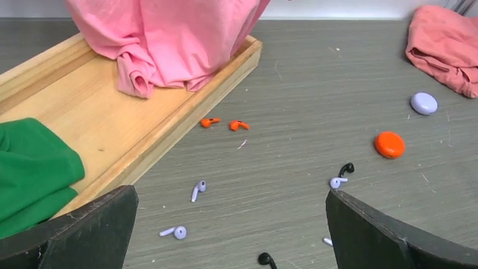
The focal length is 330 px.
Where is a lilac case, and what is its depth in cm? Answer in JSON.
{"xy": [423, 104], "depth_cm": 62.2}
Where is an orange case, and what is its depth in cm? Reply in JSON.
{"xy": [389, 144], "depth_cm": 54.6}
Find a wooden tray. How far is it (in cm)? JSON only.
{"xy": [93, 114], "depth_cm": 49.7}
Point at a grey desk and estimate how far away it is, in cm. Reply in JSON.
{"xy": [302, 63], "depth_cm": 65.9}
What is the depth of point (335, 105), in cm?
60.5
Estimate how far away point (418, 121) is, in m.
0.619
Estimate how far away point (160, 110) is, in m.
0.522
